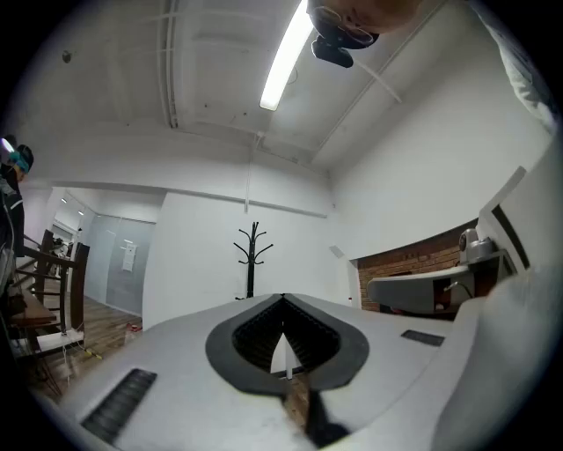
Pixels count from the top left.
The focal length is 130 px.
**Point [293, 151] or the coat stand at [252, 258]: which one is nearer the camera?
A. the coat stand at [252, 258]
B. point [293, 151]**
A

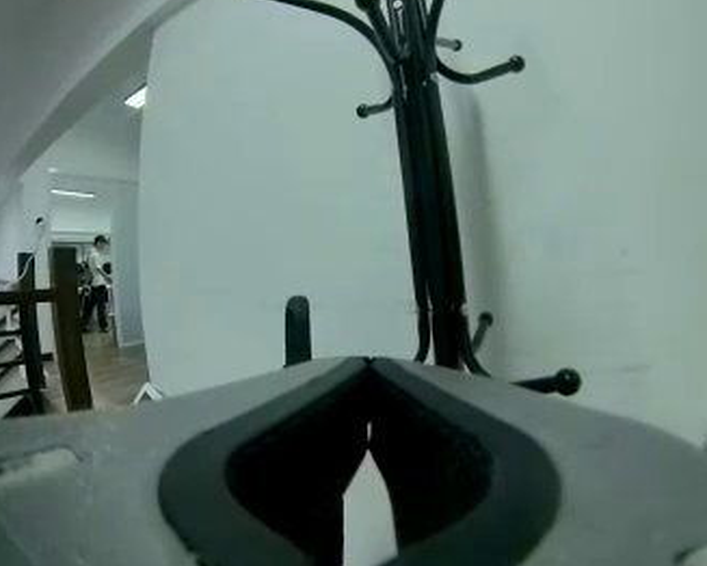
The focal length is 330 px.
**The coat stand at [422, 139] or point [260, 122]: which one is nearer the camera?
A. point [260, 122]
B. the coat stand at [422, 139]**
B

